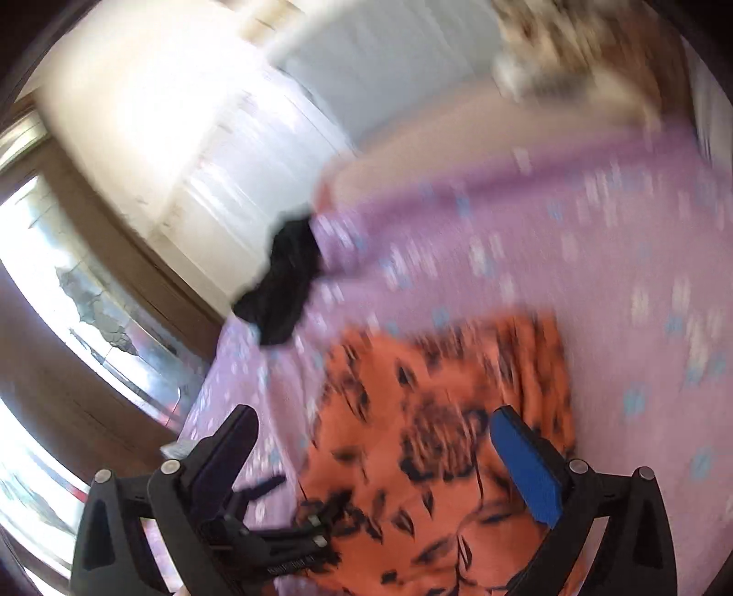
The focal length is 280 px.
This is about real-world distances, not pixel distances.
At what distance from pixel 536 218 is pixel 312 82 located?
543 millimetres

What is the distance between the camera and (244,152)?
700mm

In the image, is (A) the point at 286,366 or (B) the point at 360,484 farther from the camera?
(A) the point at 286,366

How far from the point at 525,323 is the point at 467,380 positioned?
0.07m

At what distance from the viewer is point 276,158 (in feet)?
2.32

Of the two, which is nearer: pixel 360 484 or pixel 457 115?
pixel 360 484

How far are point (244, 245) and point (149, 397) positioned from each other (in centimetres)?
72.4

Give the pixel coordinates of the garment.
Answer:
(435, 436)

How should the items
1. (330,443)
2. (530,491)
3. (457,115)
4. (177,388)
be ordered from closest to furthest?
(530,491), (330,443), (457,115), (177,388)

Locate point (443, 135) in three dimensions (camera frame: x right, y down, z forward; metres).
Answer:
(0.126, -0.322, 0.397)

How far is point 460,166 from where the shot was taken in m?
0.38

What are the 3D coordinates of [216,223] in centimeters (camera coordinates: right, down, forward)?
(-59.6, -38.1, 92.5)

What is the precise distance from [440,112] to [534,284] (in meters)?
0.38

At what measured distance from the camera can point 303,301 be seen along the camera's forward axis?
0.58m

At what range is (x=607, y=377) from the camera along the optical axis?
169 millimetres

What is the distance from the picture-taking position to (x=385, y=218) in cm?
47.3

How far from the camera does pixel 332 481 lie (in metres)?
0.22

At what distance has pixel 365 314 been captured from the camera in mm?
452
